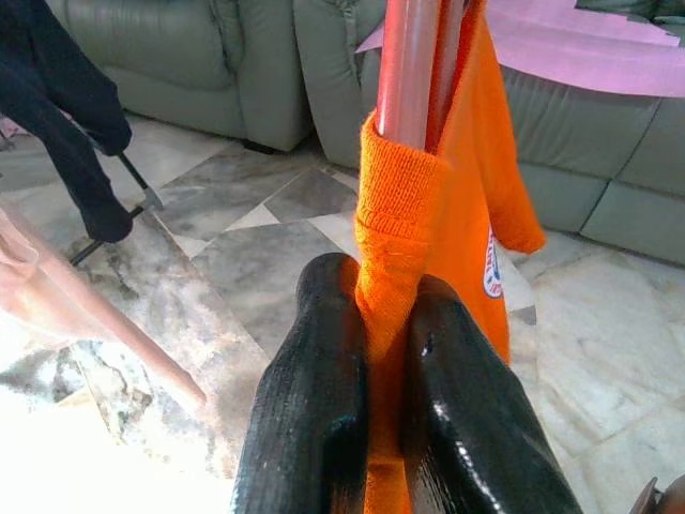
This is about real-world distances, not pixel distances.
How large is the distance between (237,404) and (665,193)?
3.089 feet

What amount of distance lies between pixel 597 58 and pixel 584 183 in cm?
25.1

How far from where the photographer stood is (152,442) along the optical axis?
76.3 centimetres

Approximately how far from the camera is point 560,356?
34.07 inches

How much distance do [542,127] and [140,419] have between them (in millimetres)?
951

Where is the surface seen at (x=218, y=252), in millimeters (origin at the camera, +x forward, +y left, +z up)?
(1064, 311, 5)

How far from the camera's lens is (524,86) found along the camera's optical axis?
0.804 metres

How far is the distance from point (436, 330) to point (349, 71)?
3.394ft

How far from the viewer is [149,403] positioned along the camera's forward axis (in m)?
0.813

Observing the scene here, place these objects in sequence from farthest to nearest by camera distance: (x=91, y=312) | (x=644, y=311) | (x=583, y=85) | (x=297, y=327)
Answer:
(x=644, y=311), (x=583, y=85), (x=91, y=312), (x=297, y=327)

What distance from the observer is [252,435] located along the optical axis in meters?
0.058

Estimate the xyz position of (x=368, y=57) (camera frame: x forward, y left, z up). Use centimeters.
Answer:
(91.5, -5.2, 42.0)

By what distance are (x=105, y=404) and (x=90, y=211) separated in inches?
19.01

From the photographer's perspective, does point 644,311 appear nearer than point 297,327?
No

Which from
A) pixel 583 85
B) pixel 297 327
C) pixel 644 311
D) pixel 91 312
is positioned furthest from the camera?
pixel 644 311

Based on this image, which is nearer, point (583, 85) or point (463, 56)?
point (463, 56)

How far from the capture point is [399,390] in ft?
0.237

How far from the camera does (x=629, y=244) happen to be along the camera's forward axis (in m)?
0.997

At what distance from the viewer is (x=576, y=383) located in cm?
82.7

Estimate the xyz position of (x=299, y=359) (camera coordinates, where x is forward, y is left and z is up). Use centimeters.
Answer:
(6.0, 0.6, -1.5)

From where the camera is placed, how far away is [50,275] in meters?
0.474

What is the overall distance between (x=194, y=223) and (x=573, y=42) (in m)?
0.962

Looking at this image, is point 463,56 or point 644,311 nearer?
point 463,56
